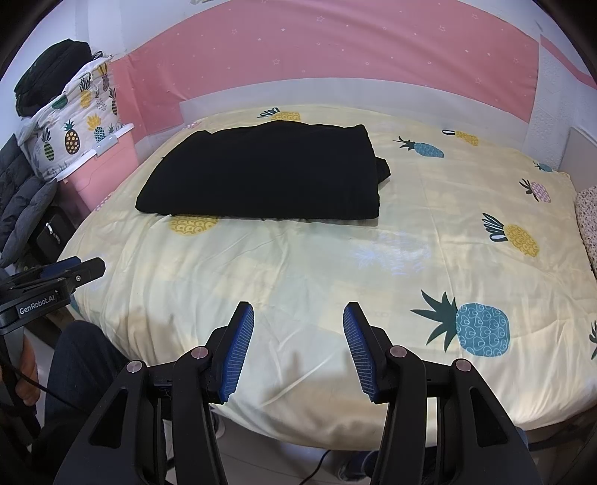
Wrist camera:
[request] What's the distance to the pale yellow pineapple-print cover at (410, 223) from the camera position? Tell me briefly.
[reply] The pale yellow pineapple-print cover at (410, 223) sits about 386 mm away.
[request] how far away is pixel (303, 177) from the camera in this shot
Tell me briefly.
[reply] Approximately 385 mm.
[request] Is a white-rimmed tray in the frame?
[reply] No.
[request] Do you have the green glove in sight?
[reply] No.
